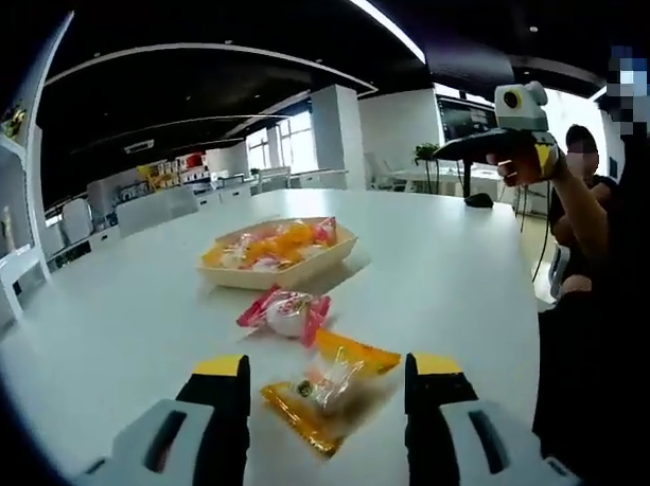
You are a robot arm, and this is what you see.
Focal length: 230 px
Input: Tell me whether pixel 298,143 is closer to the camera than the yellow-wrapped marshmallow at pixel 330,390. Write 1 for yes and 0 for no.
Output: 0
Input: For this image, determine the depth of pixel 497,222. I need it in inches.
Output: 14 in
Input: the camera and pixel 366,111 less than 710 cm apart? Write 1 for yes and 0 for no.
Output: 1
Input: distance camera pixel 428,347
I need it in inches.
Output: 5 in
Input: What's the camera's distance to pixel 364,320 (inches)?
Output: 7 in
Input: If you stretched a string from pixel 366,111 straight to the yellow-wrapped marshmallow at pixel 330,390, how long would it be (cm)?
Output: 547 cm
